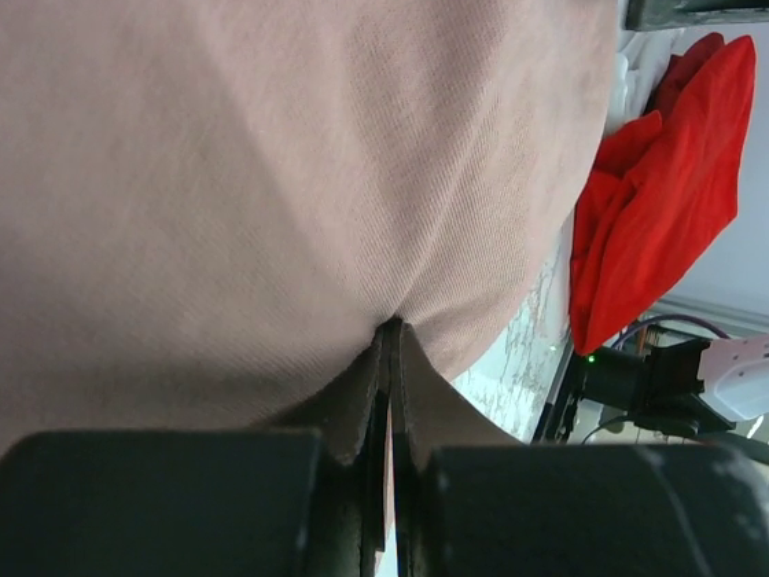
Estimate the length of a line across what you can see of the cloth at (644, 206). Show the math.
Actual size ≈ 25.5 cm
Edges: (571, 292), (753, 81)
Size in pixels = √((753 − 571)² + (292 − 81)²) = 279 px
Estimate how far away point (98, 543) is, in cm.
3.0
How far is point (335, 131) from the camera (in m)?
0.12
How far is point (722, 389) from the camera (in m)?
0.48
